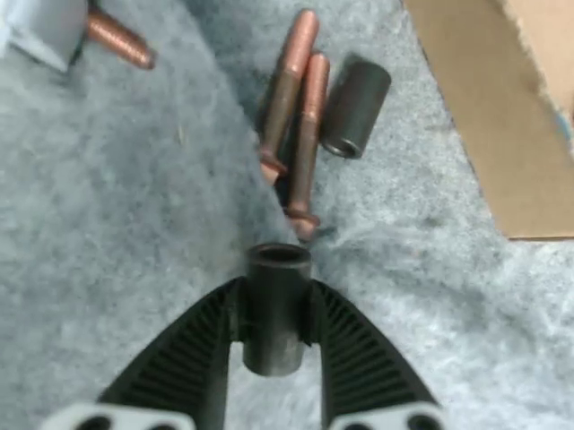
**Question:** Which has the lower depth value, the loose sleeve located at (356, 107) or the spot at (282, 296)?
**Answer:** the spot at (282, 296)

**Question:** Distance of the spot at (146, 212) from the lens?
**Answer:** 0.147 m

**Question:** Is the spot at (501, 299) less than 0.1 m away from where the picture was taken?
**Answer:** nope

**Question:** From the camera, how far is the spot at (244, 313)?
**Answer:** 0.119 m

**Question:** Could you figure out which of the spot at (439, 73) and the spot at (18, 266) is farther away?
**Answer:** the spot at (439, 73)

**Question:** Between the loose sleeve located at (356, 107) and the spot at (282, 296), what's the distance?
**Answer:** 0.081 m

